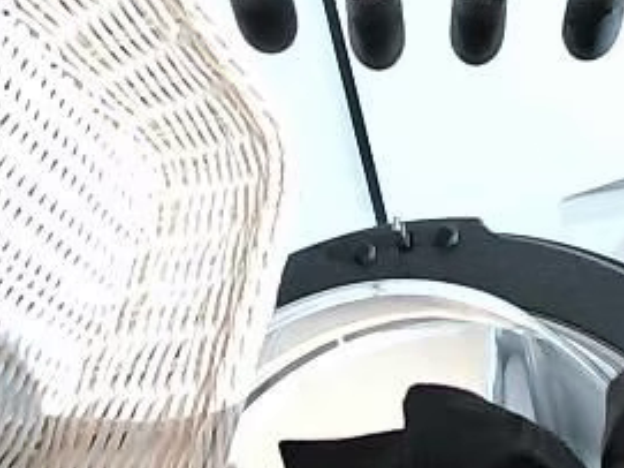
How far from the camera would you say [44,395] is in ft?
0.99

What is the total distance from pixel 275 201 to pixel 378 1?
0.20m

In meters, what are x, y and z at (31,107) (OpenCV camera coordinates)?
(-0.112, -0.051, 0.308)

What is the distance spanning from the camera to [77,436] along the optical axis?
0.994 feet

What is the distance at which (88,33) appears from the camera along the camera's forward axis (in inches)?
12.30

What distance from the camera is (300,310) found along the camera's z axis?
0.42 m

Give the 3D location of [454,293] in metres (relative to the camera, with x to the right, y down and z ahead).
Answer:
(0.083, 0.035, 0.408)

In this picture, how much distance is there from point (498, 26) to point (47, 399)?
235mm

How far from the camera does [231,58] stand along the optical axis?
0.32 m

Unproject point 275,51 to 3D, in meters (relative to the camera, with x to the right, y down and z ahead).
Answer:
(-0.008, -0.040, 0.161)

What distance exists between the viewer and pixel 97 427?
302 mm

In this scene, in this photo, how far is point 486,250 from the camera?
1.376 feet

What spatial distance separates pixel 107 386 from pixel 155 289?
50 mm

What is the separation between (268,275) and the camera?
0.33 meters

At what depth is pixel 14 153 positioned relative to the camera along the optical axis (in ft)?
0.99
